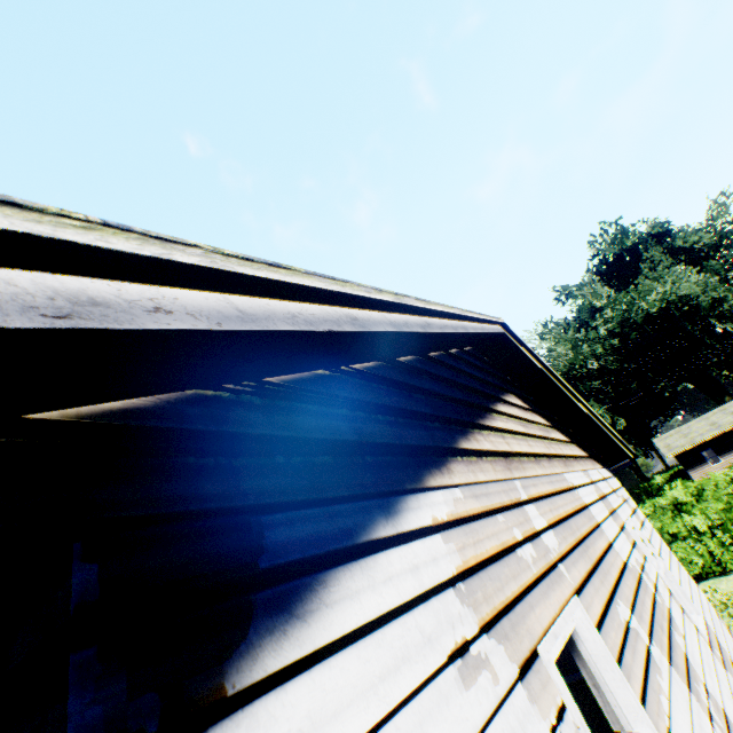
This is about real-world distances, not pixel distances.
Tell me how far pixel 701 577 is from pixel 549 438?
49.8 feet

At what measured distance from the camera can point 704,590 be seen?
1277 cm

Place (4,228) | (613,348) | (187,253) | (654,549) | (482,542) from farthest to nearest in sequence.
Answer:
(613,348), (654,549), (482,542), (187,253), (4,228)

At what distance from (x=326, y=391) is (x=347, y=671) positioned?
48.9 inches

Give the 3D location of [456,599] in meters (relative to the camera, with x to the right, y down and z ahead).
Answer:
(0.43, 1.13, 1.77)

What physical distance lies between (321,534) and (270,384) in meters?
0.72

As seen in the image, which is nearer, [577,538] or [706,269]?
[577,538]

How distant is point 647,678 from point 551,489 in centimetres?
164

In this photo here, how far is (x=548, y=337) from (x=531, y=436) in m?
75.2

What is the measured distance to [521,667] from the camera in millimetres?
1812

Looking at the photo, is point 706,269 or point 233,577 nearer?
point 233,577

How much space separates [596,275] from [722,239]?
58.1ft

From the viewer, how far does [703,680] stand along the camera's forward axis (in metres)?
3.80

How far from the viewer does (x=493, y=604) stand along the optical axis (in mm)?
1965

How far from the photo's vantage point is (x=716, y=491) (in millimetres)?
26062

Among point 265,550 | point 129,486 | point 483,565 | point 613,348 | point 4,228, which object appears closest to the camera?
point 4,228

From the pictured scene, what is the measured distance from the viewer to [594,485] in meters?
6.12

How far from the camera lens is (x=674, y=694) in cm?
300

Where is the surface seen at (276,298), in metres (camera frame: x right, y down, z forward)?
(-0.30, -0.22, 1.21)

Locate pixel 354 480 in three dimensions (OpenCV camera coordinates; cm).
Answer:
(-6, 55, 177)

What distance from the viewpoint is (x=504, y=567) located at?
2.29 metres

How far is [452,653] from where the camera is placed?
154 cm

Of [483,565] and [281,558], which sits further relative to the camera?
[483,565]
